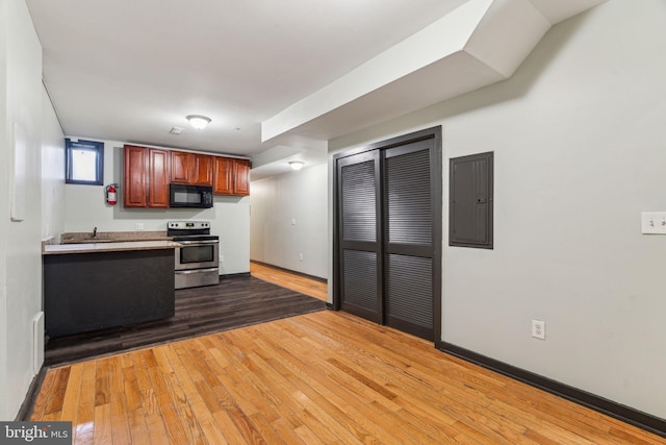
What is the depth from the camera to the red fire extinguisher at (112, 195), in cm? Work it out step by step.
Edge pixels: (112, 183), (110, 205)
Real size parallel to the image plane ≈ 35.0 cm
Size in the image = √((112 - 110)² + (205 - 183)²) = 22 px
Focal length ≈ 320 px
Distance = focal length · real size / size in the image = 320 · 35.0 / 22 = 509.1 cm
